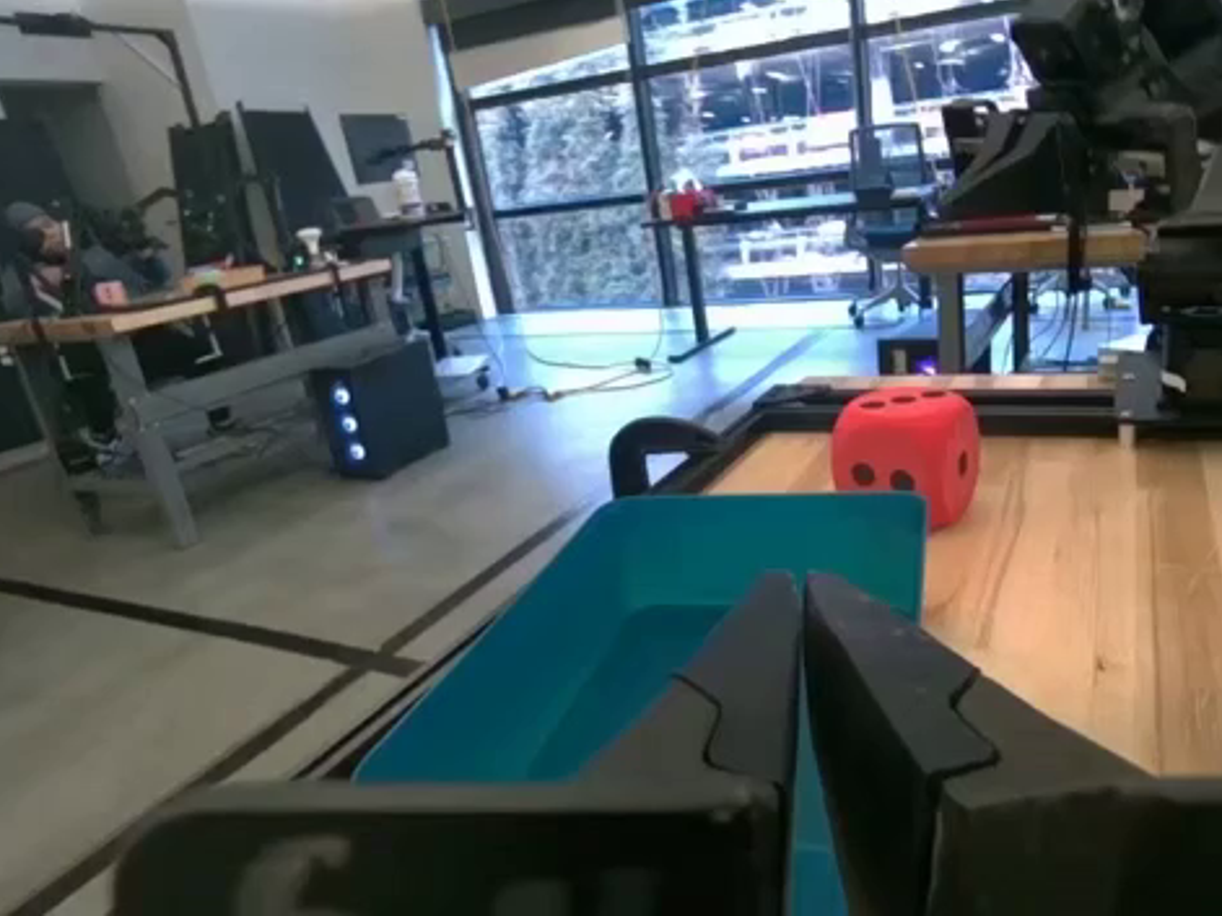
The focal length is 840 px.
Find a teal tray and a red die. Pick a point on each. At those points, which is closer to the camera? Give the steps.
Teal tray: at (564, 670), depth ≈ 42.6 cm
Red die: at (906, 434), depth ≈ 53.8 cm
Depths: 42.6 < 53.8
Closer to the camera: teal tray
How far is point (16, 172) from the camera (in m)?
3.708
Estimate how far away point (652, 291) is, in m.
5.216
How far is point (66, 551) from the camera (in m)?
3.184
